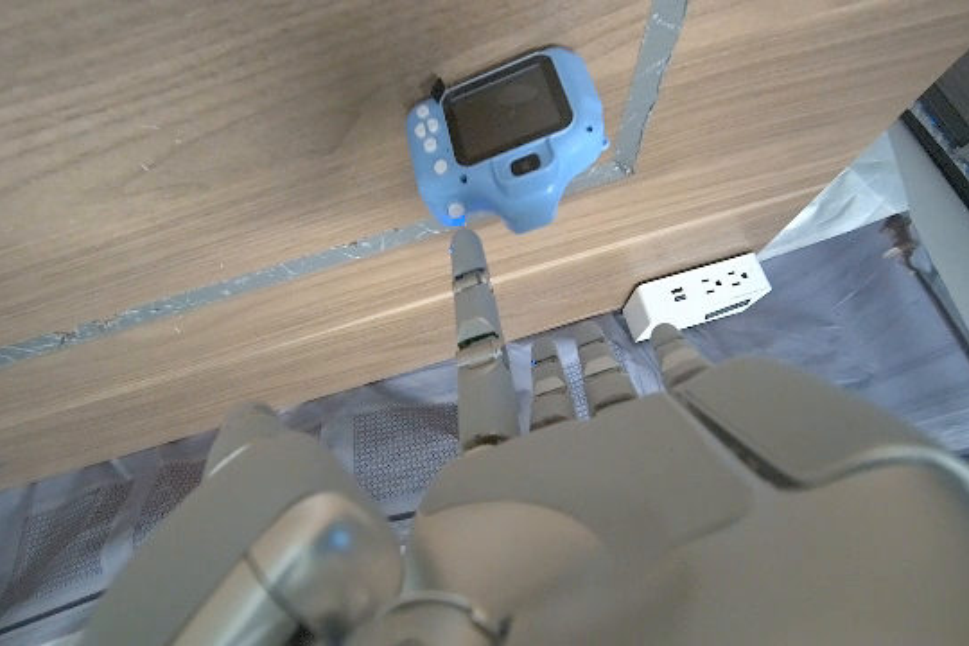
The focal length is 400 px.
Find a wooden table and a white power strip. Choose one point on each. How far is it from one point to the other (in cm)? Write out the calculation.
Wooden table: at (160, 162), depth ≈ 17.4 cm
White power strip: at (697, 295), depth ≈ 44.3 cm
Gap in the image plane ≈ 37.3 cm
Depth gap = 44.3 - 17.4 = 26.9 cm
Total distance = sqrt(gap in the image plane^2 + depth gap^2) = sqrt(37.3^2 + 26.9^2) = 46.0 cm
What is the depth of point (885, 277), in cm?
44.9
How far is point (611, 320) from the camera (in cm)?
51.8
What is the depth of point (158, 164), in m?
0.17
